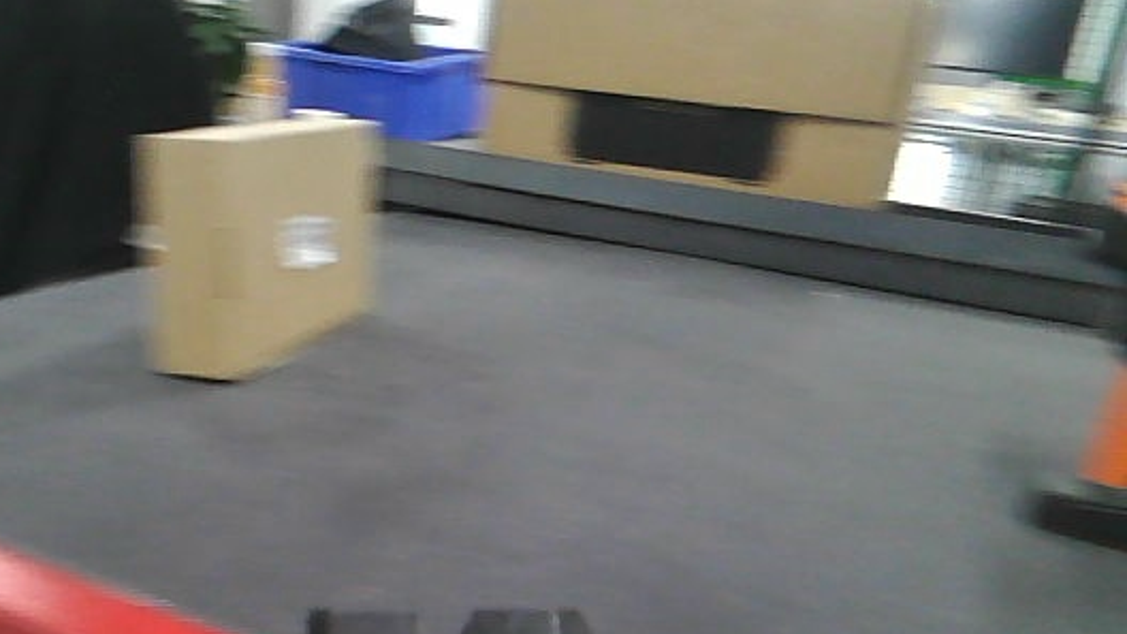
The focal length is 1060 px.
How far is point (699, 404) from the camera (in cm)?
71.5
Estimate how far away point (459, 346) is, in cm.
78.9
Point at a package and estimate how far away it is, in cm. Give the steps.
Pixel: (257, 212)
Edges: (255, 124), (271, 365)
Apparent size = √((271 − 255)² + (365 − 124)²) = 242 px
True size ≈ 15.6 cm
Distance = focal length × true size / apparent size = 1060 × 15.6 / 242 = 68.3 cm
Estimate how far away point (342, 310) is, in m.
0.80
